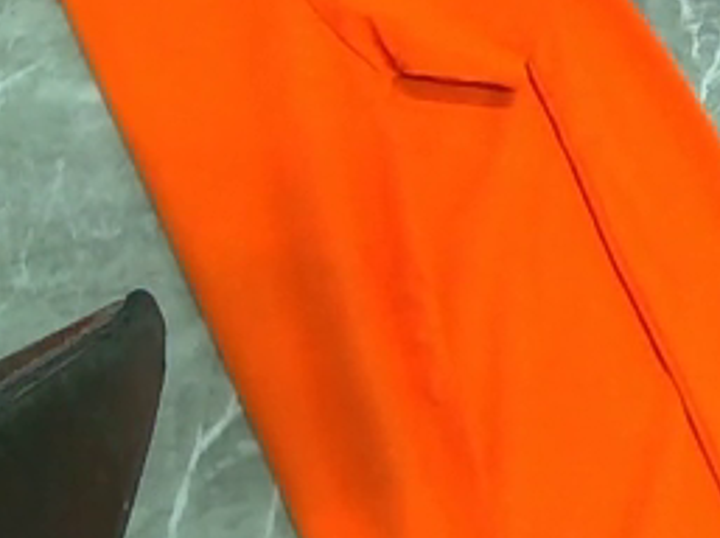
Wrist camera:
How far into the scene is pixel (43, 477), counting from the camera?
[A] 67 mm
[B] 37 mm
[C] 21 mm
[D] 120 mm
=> [D] 120 mm
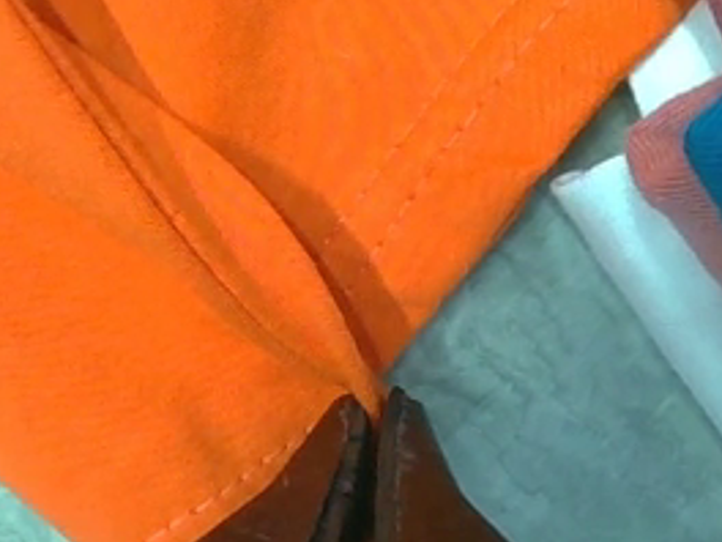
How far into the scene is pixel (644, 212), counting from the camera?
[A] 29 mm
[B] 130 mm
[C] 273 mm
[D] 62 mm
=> [B] 130 mm
